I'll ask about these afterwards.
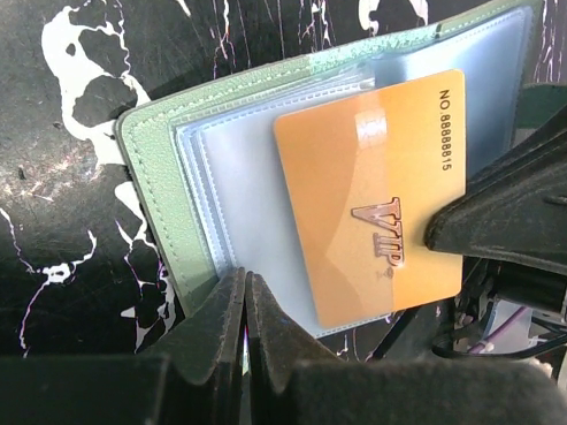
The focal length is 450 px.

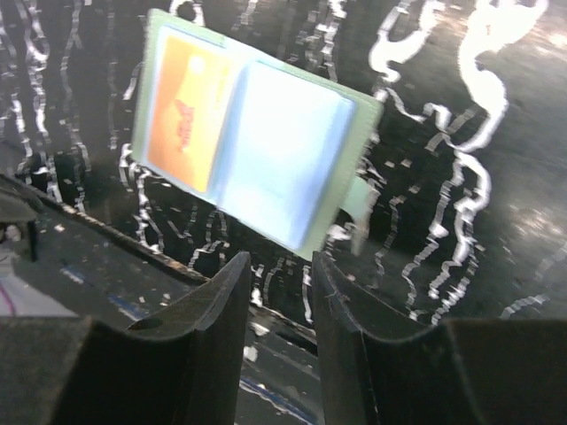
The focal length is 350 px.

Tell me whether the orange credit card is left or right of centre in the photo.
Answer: left
